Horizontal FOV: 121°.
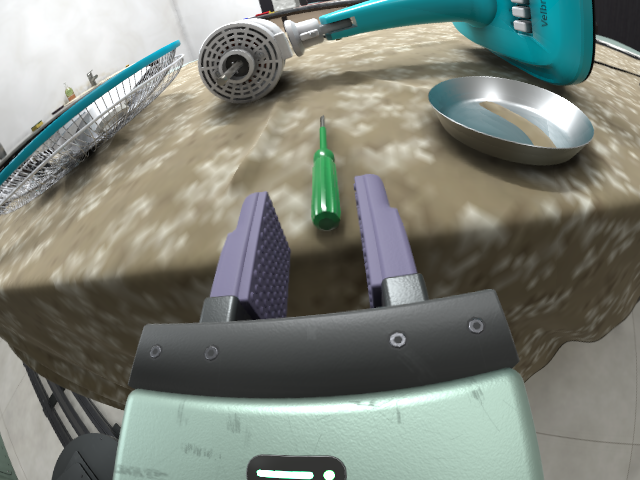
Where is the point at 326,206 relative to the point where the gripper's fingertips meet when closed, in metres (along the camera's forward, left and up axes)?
(0.016, -0.004, 0.007)

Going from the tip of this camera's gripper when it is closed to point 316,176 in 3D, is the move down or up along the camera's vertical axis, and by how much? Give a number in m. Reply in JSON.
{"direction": "up", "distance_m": 0.026}

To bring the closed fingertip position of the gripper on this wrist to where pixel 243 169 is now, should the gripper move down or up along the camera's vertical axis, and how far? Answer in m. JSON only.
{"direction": "up", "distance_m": 0.039}

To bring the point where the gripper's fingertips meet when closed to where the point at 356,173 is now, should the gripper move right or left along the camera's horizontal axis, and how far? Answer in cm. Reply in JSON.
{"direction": "right", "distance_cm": 2.3}

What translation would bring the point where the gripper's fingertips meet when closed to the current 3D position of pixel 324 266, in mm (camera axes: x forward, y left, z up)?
(25, -3, -23)

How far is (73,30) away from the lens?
60.28 inches

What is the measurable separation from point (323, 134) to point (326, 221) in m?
0.09

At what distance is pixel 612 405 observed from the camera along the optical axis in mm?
501

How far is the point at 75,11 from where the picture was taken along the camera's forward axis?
145.6 cm

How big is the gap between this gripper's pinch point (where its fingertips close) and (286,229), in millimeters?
36

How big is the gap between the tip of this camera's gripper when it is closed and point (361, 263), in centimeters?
3.9

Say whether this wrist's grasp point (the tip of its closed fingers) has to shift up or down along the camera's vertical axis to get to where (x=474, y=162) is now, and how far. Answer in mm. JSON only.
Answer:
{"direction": "up", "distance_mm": 40}

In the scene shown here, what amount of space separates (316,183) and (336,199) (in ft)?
0.05

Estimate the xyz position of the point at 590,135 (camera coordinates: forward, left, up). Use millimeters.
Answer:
(145, -192, 74)

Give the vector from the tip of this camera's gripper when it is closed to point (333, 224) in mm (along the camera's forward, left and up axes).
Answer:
(18, -7, -2)

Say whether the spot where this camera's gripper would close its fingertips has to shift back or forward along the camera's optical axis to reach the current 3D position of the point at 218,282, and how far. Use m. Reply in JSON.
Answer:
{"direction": "back", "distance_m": 0.041}

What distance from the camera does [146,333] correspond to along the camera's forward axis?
73mm

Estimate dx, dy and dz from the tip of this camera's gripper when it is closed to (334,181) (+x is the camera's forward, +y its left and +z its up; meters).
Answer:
(0.036, -0.009, 0.023)

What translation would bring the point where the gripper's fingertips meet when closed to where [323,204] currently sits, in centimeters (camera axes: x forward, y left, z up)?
(1.7, -0.2, 0.8)
